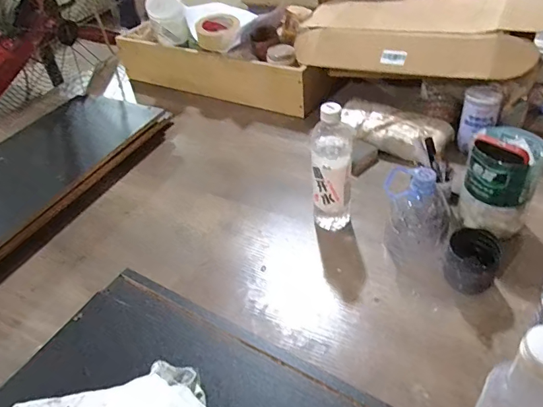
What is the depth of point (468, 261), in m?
0.582
